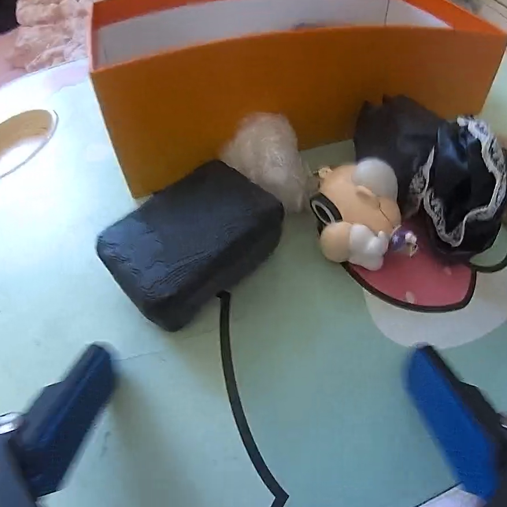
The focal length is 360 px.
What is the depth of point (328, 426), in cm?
10.4
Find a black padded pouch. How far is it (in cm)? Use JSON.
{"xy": [207, 229], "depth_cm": 11.4}
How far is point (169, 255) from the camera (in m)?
0.109
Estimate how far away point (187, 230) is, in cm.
11.4
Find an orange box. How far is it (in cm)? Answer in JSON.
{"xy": [188, 56], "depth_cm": 11.2}
